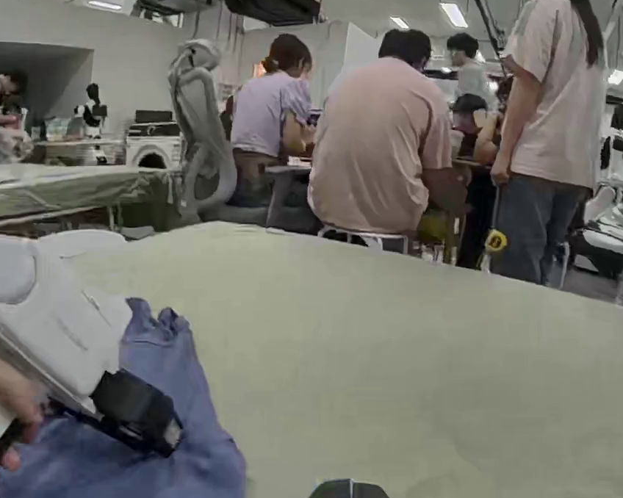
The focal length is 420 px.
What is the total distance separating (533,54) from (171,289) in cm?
112.3

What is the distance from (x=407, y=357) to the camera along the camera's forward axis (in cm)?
51.2

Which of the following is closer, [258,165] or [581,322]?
[581,322]

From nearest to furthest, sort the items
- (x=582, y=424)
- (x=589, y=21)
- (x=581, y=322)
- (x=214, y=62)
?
(x=582, y=424) → (x=581, y=322) → (x=589, y=21) → (x=214, y=62)

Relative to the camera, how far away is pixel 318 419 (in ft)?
1.235

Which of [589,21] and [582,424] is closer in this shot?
[582,424]

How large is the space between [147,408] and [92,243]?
1010 mm

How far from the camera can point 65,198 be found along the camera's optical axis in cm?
154.7

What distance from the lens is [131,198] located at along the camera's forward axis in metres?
1.840

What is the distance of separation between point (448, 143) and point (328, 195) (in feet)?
1.474

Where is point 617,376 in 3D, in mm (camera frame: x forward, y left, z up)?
(469, -436, -172)

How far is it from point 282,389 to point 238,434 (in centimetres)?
8.7

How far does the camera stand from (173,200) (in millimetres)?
2061

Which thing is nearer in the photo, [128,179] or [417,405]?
[417,405]

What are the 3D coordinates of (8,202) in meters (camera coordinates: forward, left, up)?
(1.334, 1.151, 0.210)

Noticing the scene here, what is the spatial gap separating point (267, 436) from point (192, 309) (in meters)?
0.322

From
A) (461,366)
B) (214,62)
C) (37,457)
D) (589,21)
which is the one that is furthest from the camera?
(214,62)

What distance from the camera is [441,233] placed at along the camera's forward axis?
1.428m

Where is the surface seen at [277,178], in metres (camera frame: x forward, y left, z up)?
(1.747, 0.145, 0.298)

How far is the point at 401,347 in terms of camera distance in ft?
1.776

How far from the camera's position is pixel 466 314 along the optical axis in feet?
2.247

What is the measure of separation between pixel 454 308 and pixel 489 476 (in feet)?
1.418

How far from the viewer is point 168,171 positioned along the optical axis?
2.028 m
